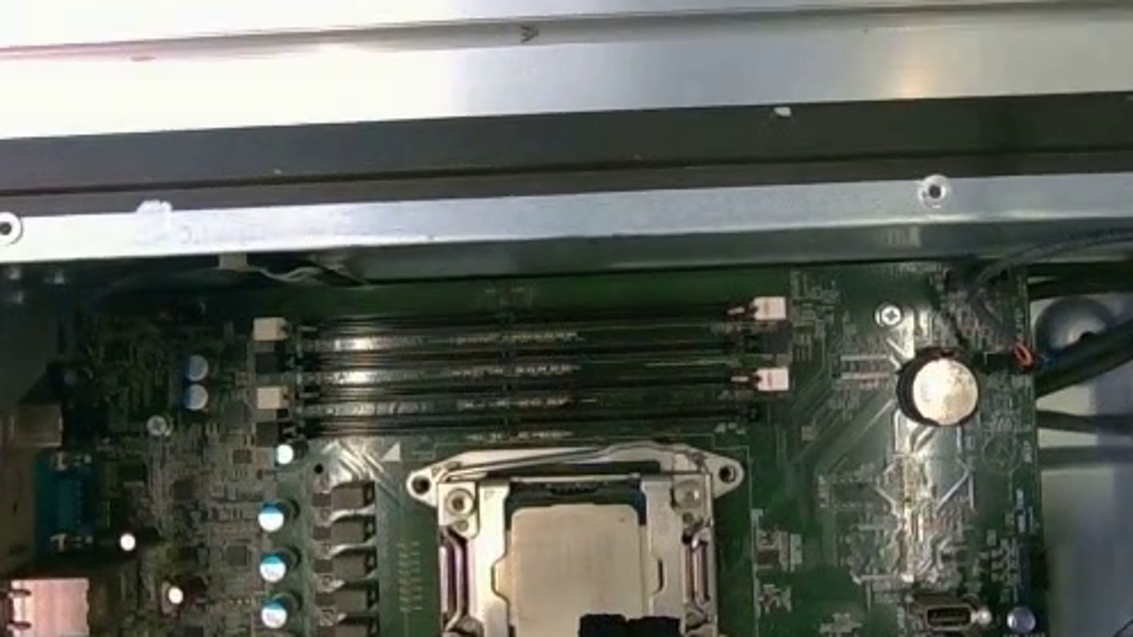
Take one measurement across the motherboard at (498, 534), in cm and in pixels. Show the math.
Actual size ≈ 30.2 cm
Endpoints: (17, 578), (1038, 485)
Size in the image = √((1038 − 17)² + (578 − 485)²) = 1025 px
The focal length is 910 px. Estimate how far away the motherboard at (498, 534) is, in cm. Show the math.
Distance = focal length × actual size / size in the image = 910 × 30.2 / 1025 = 26.8 cm
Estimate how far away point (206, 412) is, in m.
0.283
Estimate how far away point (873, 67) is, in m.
0.311
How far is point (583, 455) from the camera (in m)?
0.276
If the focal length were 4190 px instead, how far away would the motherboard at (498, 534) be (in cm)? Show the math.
Distance = focal length × actual size / size in the image = 4190 × 30.2 / 1025 = 123.5 cm
